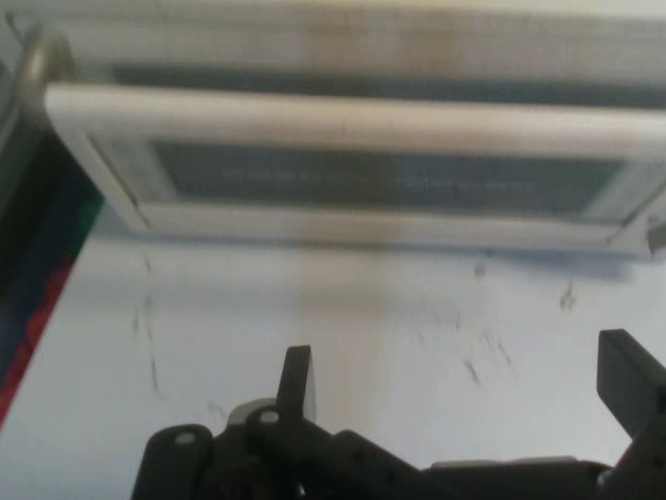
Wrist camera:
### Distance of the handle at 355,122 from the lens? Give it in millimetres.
Approx. 298 mm.

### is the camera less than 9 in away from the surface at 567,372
No.

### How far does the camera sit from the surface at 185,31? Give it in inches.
Approx. 12.4 in.

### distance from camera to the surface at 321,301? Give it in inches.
Approx. 22.5 in.

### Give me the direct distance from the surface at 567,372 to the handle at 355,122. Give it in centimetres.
Approx. 35.4 cm.

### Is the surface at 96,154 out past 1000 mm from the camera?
No.

